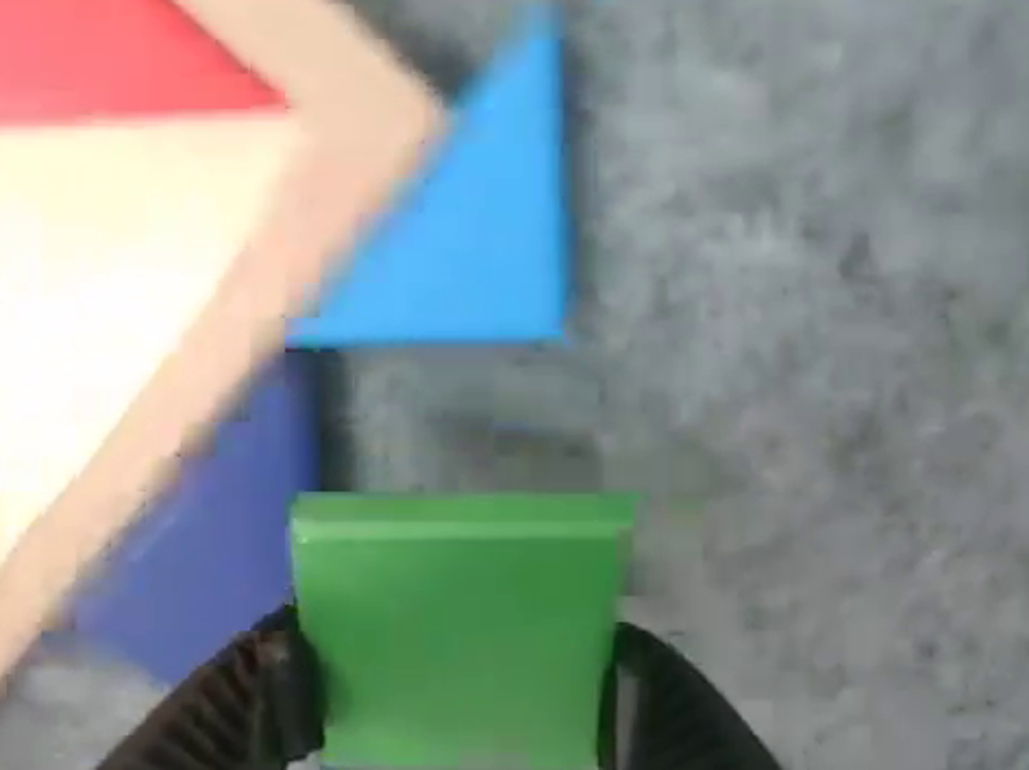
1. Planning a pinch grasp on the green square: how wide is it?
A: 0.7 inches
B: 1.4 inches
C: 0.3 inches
B
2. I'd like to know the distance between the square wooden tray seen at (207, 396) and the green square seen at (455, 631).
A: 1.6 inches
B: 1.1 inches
A
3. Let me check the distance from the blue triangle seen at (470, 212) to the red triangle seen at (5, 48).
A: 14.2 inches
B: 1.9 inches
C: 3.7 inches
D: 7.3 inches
B
